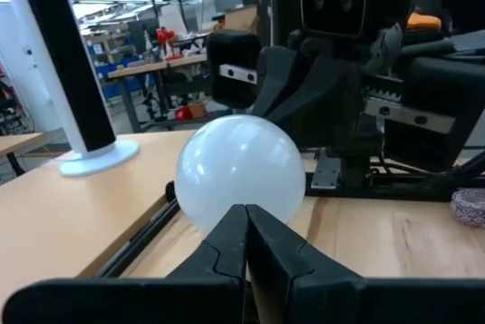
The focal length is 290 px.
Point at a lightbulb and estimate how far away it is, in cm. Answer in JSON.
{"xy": [239, 164], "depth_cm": 12.5}
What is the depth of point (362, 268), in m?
0.416
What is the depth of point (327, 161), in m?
0.662
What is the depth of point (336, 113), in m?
0.188
